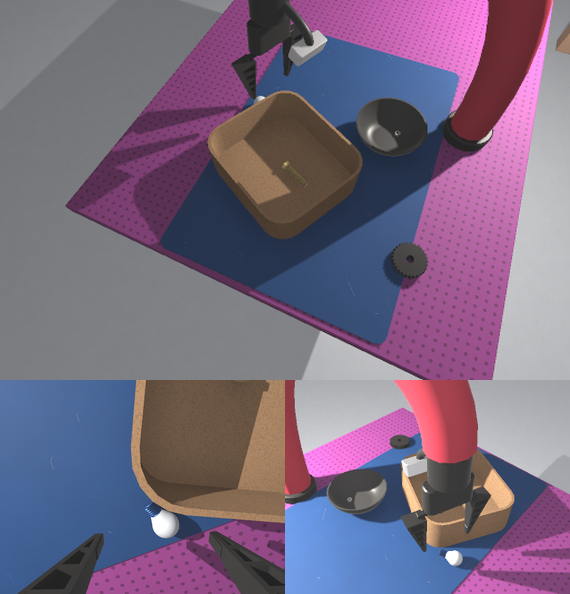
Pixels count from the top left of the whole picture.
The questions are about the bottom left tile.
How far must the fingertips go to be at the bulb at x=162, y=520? roughly 4.0 centimeters
